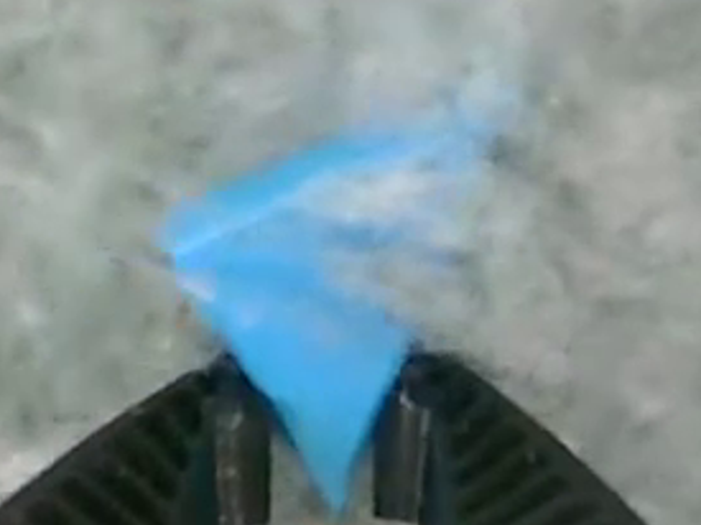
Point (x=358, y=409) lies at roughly 112 mm from the camera.
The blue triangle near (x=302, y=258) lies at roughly 108 mm from the camera.
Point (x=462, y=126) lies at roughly 101 mm from the camera.
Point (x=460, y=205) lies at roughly 105 mm from the camera.
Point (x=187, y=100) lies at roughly 100 mm from the camera.
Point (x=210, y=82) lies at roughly 99 mm from the camera.
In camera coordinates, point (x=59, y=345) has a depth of 112 mm.
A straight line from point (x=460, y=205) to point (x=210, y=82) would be 25 mm long.
